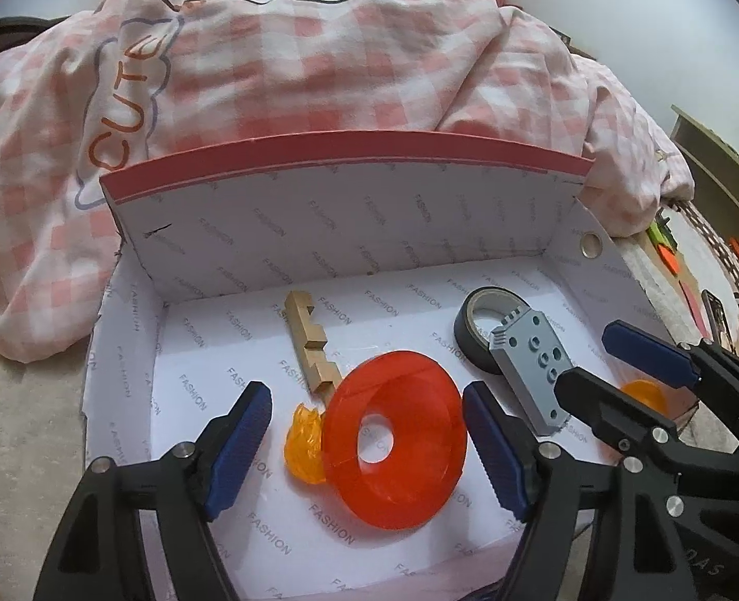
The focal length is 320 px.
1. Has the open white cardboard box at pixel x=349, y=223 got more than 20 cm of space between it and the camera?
No.
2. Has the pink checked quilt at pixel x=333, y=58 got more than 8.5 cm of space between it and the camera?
Yes.
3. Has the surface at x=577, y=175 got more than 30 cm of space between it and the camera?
No.
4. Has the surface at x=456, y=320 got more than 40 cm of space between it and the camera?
No.
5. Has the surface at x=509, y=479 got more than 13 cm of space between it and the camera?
No.
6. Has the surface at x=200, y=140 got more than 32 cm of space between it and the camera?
No.
